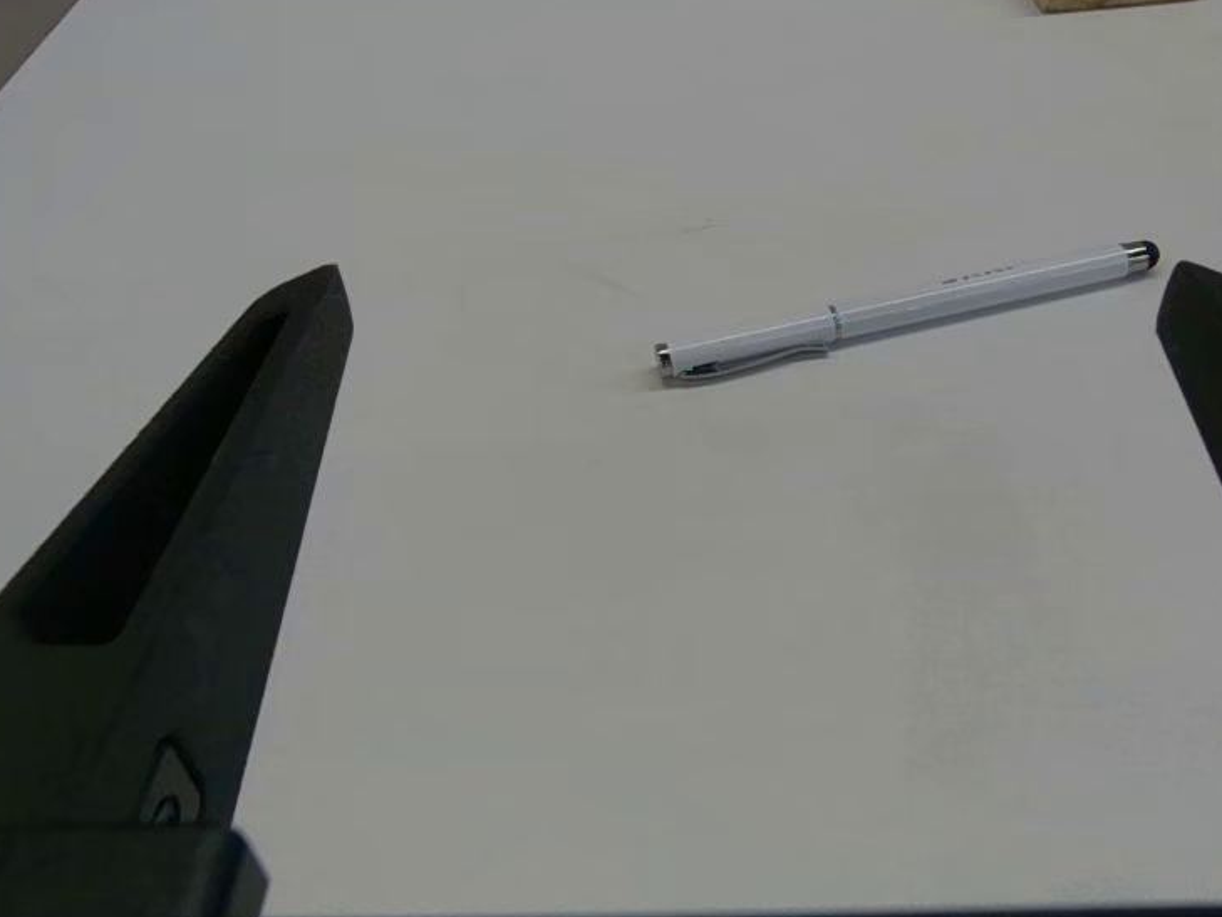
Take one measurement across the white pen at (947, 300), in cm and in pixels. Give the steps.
True span ≈ 14.0 cm
Edge pixels: (660, 368), (1159, 251)
Span in pixels = sqrt((1159 - 660)^2 + (368 - 251)^2) = 513 px
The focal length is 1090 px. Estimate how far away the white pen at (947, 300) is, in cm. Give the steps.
Depth = focal length * true span / span in pixels = 1090 * 14.0 / 513 = 29.7 cm
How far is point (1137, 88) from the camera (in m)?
0.367
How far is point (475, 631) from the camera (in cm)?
22.8
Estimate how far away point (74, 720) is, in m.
0.066
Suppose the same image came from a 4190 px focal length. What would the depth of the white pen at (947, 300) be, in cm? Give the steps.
Depth = focal length * true span / span in pixels = 4190 * 14.0 / 513 = 114.3 cm
